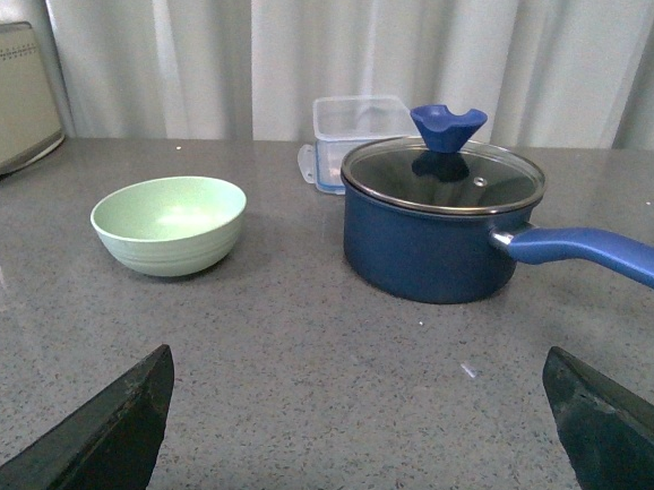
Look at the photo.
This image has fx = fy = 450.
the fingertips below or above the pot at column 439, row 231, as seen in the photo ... below
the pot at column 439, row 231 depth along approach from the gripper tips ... 22 centimeters
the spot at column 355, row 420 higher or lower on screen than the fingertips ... lower
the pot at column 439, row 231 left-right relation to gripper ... right
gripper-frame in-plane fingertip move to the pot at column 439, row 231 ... 8 centimeters to the right, 8 centimeters down
